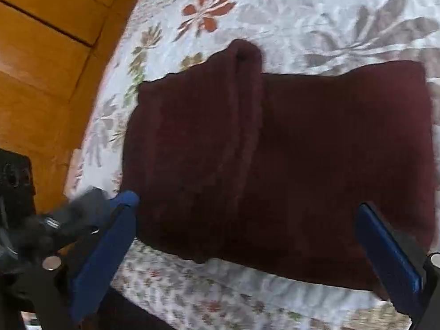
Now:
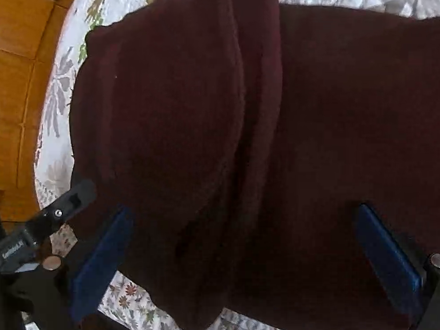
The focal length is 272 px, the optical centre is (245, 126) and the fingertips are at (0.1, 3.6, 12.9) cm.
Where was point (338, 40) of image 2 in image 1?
[296, 96]
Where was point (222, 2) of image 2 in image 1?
[229, 75]
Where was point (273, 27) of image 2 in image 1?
[257, 91]
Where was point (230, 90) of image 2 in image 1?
[227, 135]
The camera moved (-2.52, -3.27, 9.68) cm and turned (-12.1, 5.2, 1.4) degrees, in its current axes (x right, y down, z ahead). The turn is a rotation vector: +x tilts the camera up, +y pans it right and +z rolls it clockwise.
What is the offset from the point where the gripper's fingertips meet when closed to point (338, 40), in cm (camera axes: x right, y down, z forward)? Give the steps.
Same point in image 1: (296, 96)
Lens distortion: too large to triangulate
Depth by eye ≈ 13.1 cm
Right of the camera ≈ 4.9 cm
Down from the camera ≈ -4.5 cm
From the fingertips = (right, down, depth) − fingertips = (4.9, -4.5, 13.1) − (0.1, 3.6, 12.9) = (4.8, -8.1, 0.2) cm
Between the fingers? no
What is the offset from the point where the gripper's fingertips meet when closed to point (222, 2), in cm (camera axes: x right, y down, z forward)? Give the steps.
Same point in image 1: (229, 75)
Lens distortion: too large to triangulate
Depth by eye ≈ 14.3 cm
Right of the camera ≈ -1.3 cm
Down from the camera ≈ -7.0 cm
From the fingertips = (right, down, depth) − fingertips = (-1.3, -7.0, 14.3) − (0.1, 3.6, 12.9) = (-1.4, -10.6, 1.4) cm
Between the fingers? no
